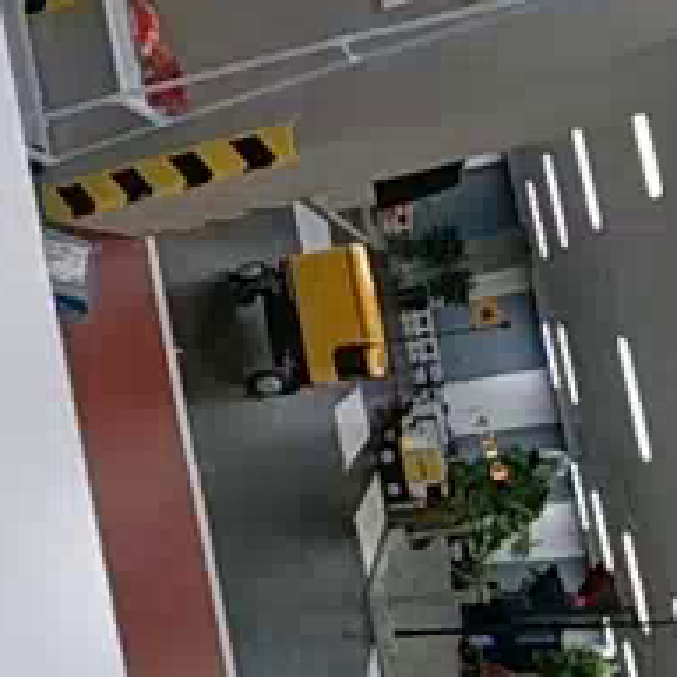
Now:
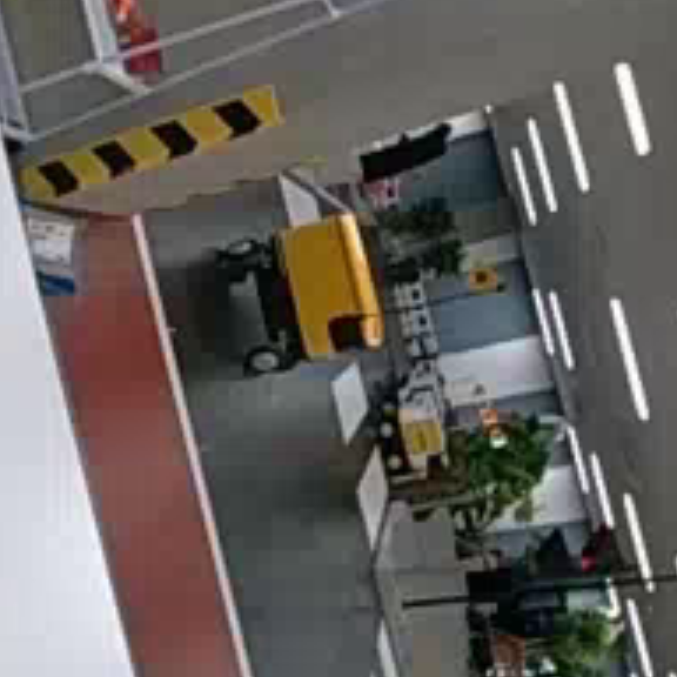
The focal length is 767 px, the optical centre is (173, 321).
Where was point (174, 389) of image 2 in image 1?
[178, 412]
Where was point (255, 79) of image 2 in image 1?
[272, 117]
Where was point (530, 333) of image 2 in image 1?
[537, 365]
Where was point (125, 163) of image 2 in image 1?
[142, 190]
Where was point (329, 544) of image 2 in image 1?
[324, 570]
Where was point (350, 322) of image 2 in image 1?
[355, 351]
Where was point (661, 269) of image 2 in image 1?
[668, 312]
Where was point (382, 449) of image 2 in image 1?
[382, 476]
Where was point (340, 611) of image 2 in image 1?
[331, 638]
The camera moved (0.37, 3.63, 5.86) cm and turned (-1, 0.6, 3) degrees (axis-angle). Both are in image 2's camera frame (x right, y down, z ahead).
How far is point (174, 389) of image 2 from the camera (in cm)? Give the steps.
Same point in image 1: (178, 412)
Lens distortion: small
With the camera's turn undone = (178, 412) rotated by (1, -0.6, -3) degrees = (174, 398)
Shift in y = 398 − 389 = 9 px, too small to triangulate
Estimated depth ≈ 315.6 cm
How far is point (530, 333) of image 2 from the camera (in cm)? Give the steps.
Same point in image 1: (537, 365)
Lens distortion: small
With the camera's turn undone = (537, 365) rotated by (1, -0.6, -3) degrees = (528, 333)
Shift in x = 528 − 530 = -2 px, too small to triangulate
Estimated depth ≈ 1010.8 cm
